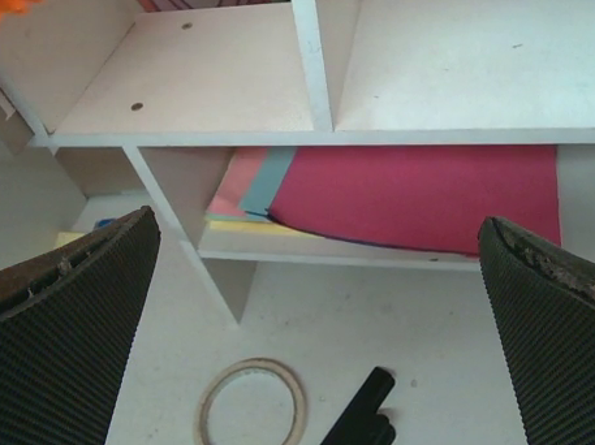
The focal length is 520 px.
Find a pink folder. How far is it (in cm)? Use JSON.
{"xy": [395, 197], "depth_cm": 39.2}
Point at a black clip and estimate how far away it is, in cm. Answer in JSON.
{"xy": [363, 432], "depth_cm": 39.6}
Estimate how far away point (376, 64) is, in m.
0.322
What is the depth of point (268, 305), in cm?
49.8
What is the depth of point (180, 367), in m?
0.468
